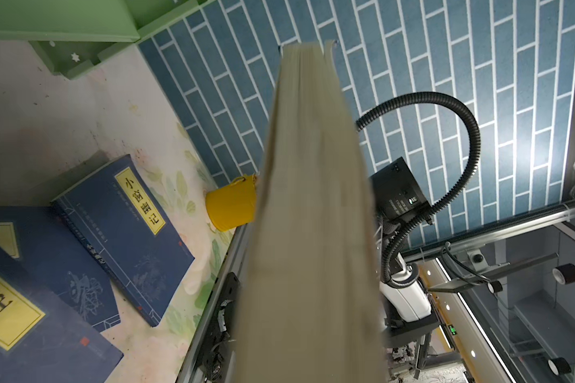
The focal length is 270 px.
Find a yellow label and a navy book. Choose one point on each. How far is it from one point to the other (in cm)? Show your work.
Yellow label: at (126, 179), depth ≈ 36.9 cm
Navy book: at (116, 218), depth ≈ 33.8 cm
Difference across the image ≈ 4.9 cm
Depth difference = 36.9 - 33.8 = 3.1 cm
Straight-line distance = √(difference across the image² + depth difference²) = √(4.9² + 3.1²) = 5.8 cm
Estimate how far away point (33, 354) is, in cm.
22.0
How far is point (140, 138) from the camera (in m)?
0.45
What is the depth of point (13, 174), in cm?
26.5
